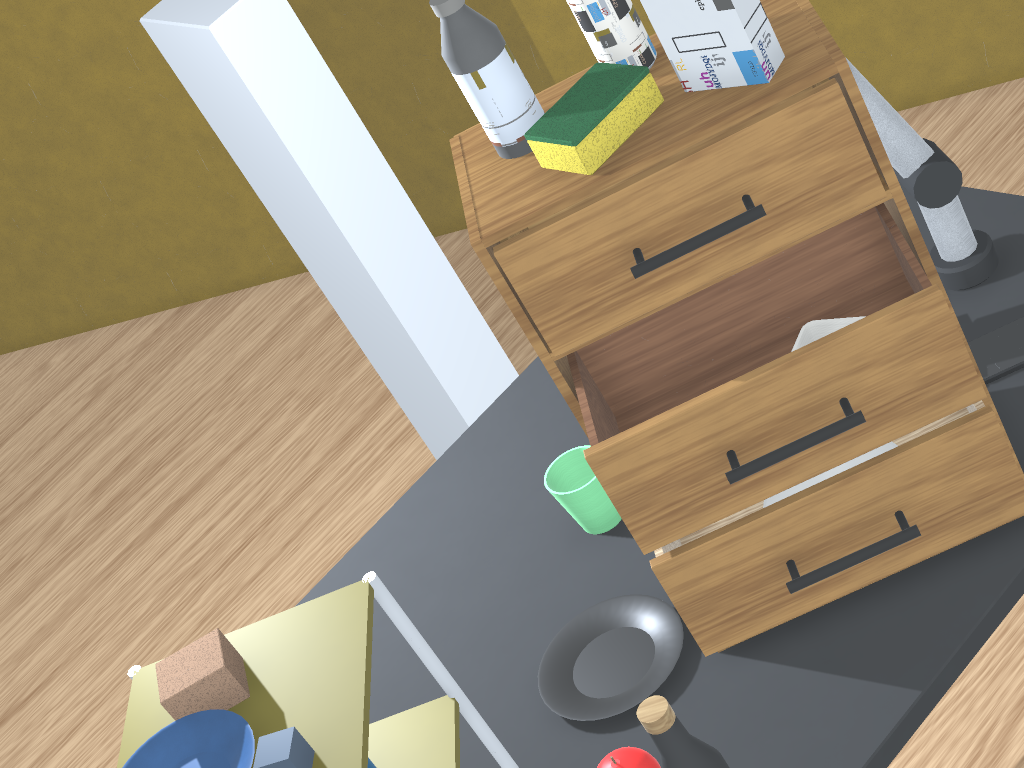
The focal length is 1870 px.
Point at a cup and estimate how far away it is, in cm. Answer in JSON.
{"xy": [581, 492], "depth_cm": 217.0}
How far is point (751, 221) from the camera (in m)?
1.641
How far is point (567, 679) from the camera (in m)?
2.057
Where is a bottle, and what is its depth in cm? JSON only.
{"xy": [488, 76], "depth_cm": 170.1}
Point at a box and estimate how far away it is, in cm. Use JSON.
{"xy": [202, 677], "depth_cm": 168.4}
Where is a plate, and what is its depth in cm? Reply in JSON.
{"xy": [610, 657], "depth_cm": 205.5}
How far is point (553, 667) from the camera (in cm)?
207.4
